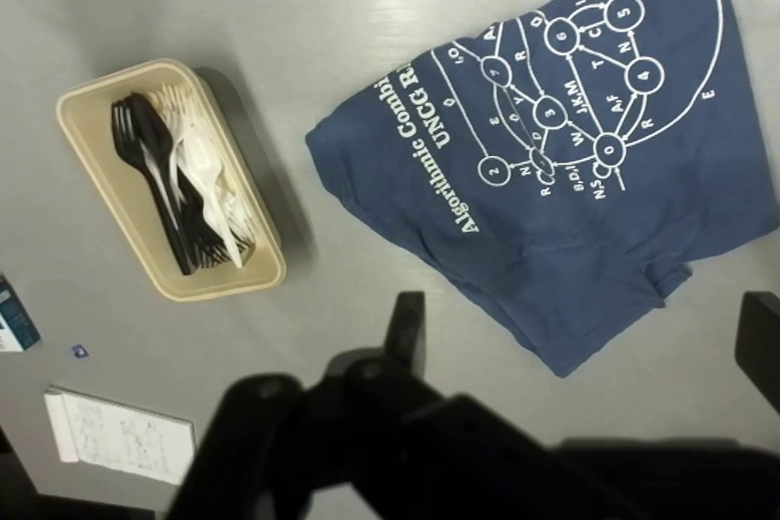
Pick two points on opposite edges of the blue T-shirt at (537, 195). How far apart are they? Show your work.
True size ≈ 30.8 cm
Edge pixels: (410, 250), (753, 103)
Size in pixels = √((753 − 410)² + (250 − 103)²) = 373 px
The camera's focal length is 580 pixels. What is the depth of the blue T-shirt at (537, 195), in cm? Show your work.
Distance from the camera = focal length × true size ÷ size in pixels = 580 × 30.8 ÷ 373 = 47.9 cm
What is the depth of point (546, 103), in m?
0.459
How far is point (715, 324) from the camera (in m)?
0.545
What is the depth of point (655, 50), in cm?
42.9
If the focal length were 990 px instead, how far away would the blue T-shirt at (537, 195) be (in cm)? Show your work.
Distance from the camera = focal length × true size ÷ size in pixels = 990 × 30.8 ÷ 373 = 81.7 cm
